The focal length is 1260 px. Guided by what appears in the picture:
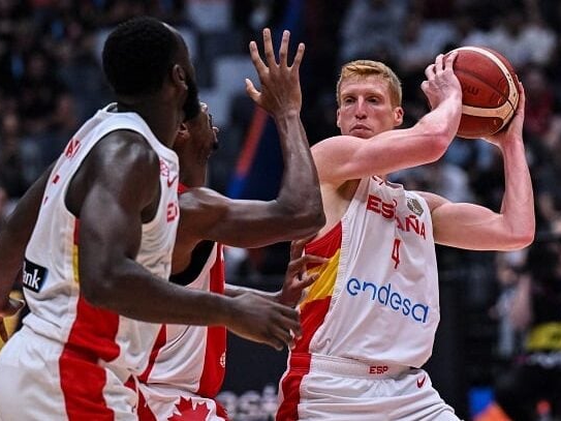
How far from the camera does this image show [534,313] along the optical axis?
10.5m

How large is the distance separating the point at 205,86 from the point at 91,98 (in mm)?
1498

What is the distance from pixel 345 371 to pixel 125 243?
1821 millimetres

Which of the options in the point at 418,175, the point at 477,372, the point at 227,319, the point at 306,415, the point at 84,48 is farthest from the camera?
the point at 84,48

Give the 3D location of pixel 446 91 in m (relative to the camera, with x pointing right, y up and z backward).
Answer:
(0.76, 0.54, -5.71)

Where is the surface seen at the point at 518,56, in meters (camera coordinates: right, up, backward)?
(2.98, 1.93, -15.73)

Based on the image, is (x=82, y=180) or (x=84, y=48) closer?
(x=82, y=180)

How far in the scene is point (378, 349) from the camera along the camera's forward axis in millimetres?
5447

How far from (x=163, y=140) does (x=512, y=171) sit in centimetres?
227

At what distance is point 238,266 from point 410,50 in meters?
5.45

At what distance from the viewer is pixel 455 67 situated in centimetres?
587

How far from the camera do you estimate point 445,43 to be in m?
16.0

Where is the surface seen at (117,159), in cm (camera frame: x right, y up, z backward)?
(-52, 16, -401)

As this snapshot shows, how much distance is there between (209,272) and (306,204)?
70cm

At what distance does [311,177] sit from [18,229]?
1108 mm

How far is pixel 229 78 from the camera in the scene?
1633cm

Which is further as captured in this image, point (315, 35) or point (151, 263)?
point (315, 35)

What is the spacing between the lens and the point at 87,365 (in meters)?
4.17

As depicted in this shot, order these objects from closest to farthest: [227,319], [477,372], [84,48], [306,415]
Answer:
[227,319] → [306,415] → [477,372] → [84,48]

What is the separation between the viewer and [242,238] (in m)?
4.56

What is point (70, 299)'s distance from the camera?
4.18 meters

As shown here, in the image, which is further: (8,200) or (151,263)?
(8,200)

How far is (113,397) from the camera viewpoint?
4.23 meters
